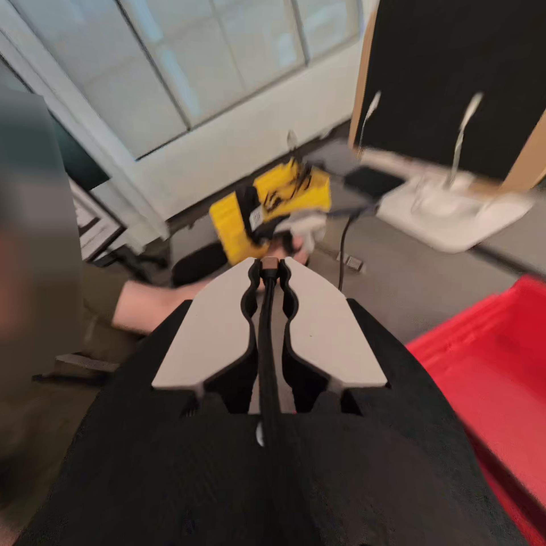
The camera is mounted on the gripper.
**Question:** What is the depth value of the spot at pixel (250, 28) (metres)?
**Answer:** 2.303

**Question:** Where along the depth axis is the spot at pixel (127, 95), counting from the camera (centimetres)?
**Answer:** 226.9

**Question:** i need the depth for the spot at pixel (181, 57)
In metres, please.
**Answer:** 2.254

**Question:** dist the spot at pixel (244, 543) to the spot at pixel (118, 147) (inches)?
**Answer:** 125.0

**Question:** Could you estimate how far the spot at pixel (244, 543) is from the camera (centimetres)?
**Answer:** 3.7

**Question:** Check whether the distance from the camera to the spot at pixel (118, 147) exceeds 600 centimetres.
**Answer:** no

